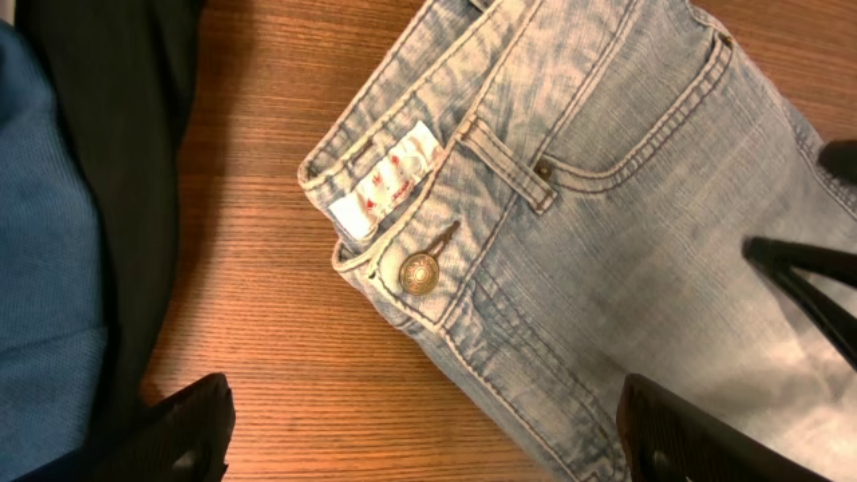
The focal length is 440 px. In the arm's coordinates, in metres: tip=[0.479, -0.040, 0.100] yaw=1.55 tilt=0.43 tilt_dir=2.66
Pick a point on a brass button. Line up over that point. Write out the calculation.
Brass button: at (421, 269)
Spot straight below the gripper: (385, 308)
Offset right in the picture ≈ 0.015 m
Offset up in the picture ≈ 0.015 m
Picture right, in the arm's axes = (cos(yaw), sin(yaw)) = (cos(1.55), sin(1.55)) = (0.021, 1.000)
Picture up, in the arm's axes = (-sin(yaw), cos(yaw)) = (-1.000, 0.021)
Move = offset right * picture right + offset up * picture up = 0.015 * (0.021, 1.000) + 0.015 * (-1.000, 0.021) = (-0.015, 0.015) m
Target = tip + move = (0.479, -0.040) + (-0.015, 0.015) = (0.464, -0.025) m
Distance to move = sqrt((-0.015)^2 + 0.015^2) = 0.021 m
Lined up already (within 0.02 m)? 0.021 >= 0.02, so no
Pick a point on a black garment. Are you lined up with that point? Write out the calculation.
Black garment: at (114, 47)
Spot straight below the gripper: (385, 308)
Offset right in the picture ≈ -0.093 m
Offset up in the picture ≈ 0.094 m
Picture right, in the arm's axes = (cos(yaw), sin(yaw)) = (cos(1.55), sin(1.55)) = (0.021, 1.000)
Picture up, in the arm's axes = (-sin(yaw), cos(yaw)) = (-1.000, 0.021)
Move = offset right * picture right + offset up * picture up = -0.093 * (0.021, 1.000) + 0.094 * (-1.000, 0.021) = (-0.096, -0.091) m
Target = tip + move = (0.479, -0.040) + (-0.096, -0.091) = (0.383, -0.131) m
Distance to move = sqrt((-0.096)^2 + (-0.091)^2) = 0.132 m
Lined up (within 0.02 m)? 0.132 >= 0.02, so no
